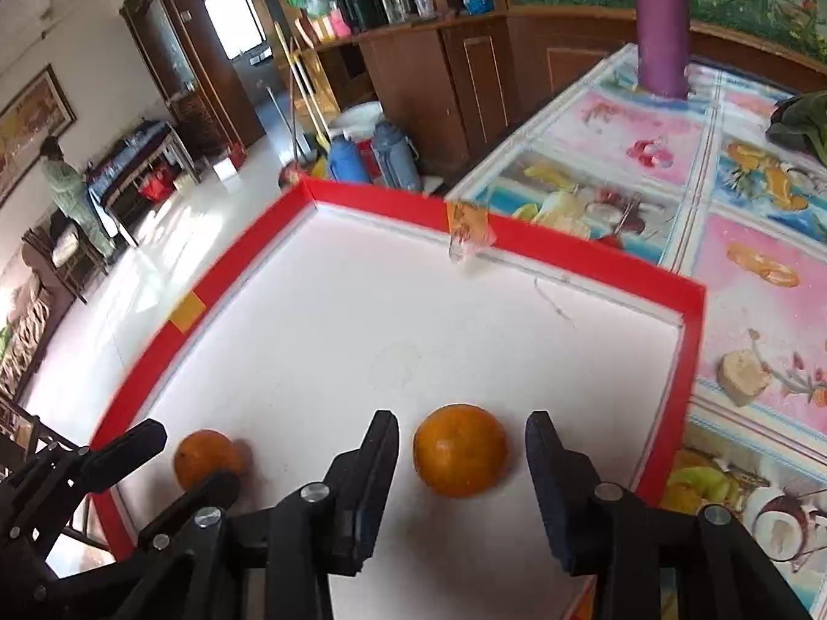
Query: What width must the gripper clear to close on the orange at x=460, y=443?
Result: 3.2 centimetres.
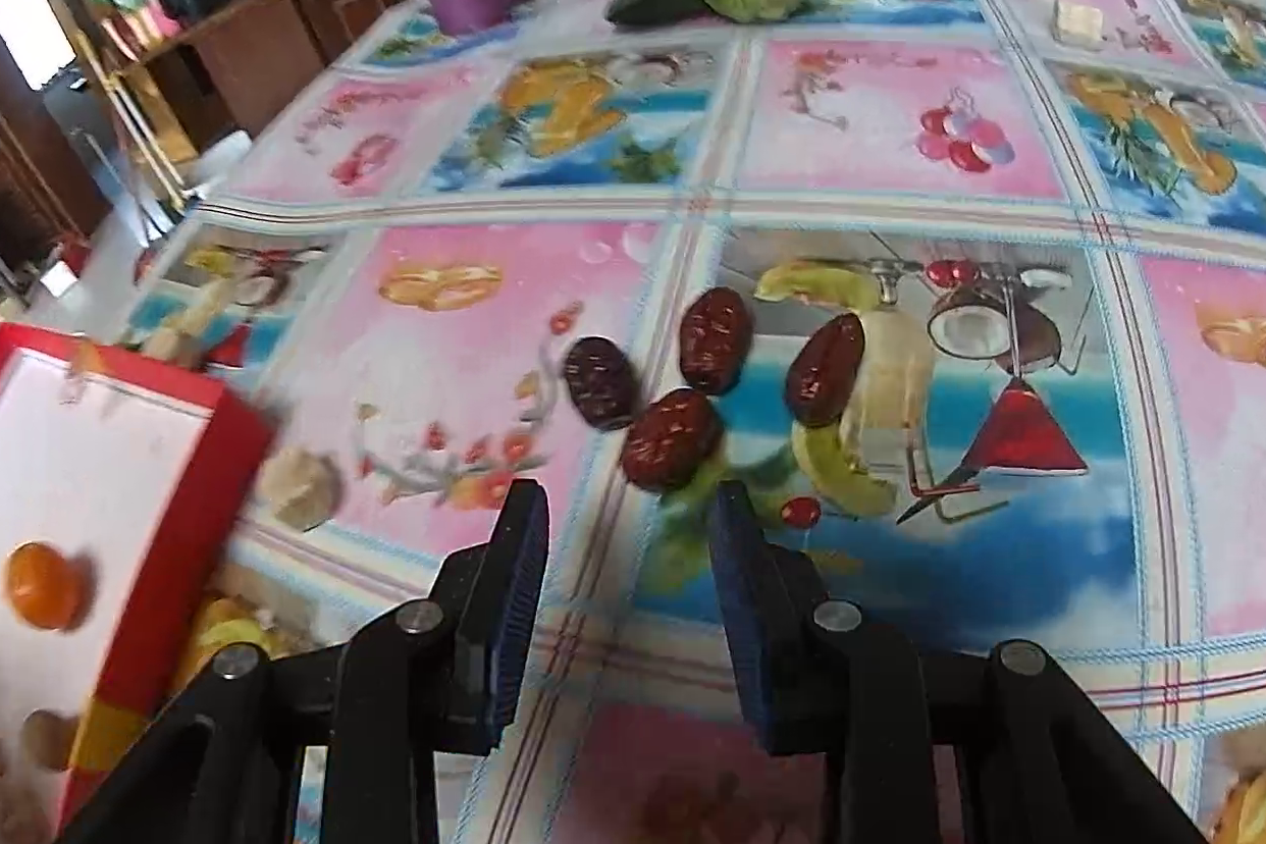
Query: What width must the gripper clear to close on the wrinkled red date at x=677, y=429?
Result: 1.9 centimetres.
